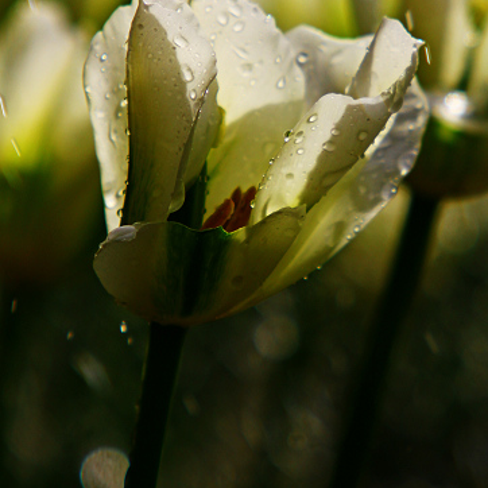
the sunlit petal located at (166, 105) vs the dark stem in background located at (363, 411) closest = the sunlit petal
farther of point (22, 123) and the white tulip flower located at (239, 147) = point (22, 123)
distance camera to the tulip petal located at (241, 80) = 29.3 centimeters
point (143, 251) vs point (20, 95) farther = point (20, 95)
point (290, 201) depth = 27.6 centimeters
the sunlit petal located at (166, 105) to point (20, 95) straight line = 11.3 centimeters
